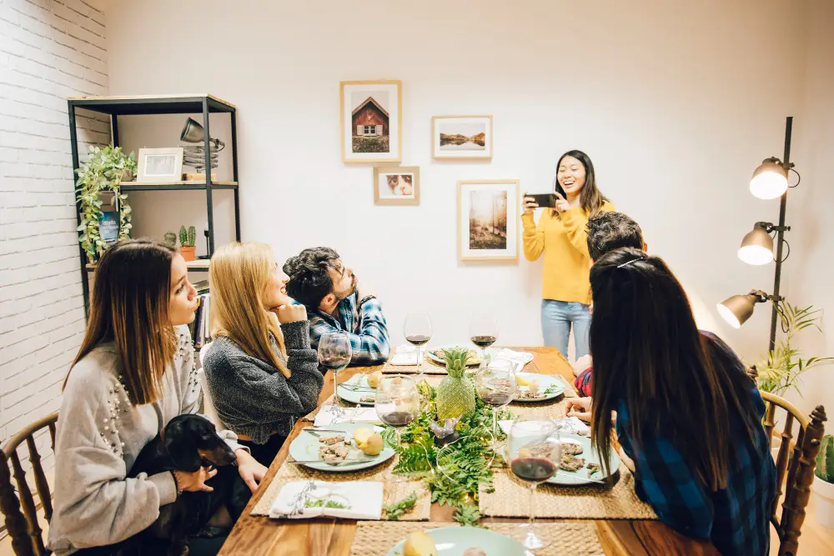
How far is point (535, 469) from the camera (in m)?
1.055
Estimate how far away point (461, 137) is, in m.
3.498
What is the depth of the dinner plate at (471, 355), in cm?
229.1
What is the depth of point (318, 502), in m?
1.204
